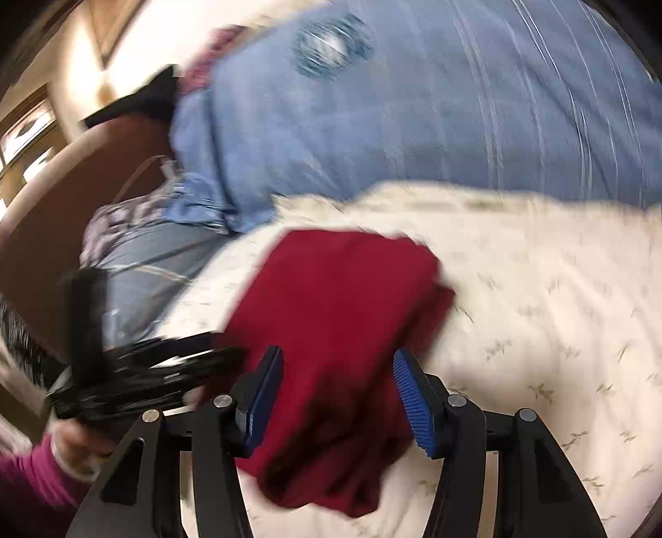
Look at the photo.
### Could you estimate how far the spot at 291,70 is from the camera?
15.6 in

### Of the spot at 480,354 and the spot at 281,74, which is a longer way from the camera?
the spot at 281,74

### If you measured from the camera, would the spot at 179,218 or the spot at 435,402 be closer?
the spot at 435,402

### What's the distance from my viewpoint to the spot at 355,216?
15.6 in

### Measure the spot at 179,218 to the spot at 480,354, straight line.
25.1 in

### What distance separates the spot at 281,74 from the spot at 435,402?
22.5 in

### How far away does the spot at 228,260 sit from the point where this was shot?
17.1 in

### What's the straight distance from the spot at 355,216 over to the spot at 228,260?
9.2 in

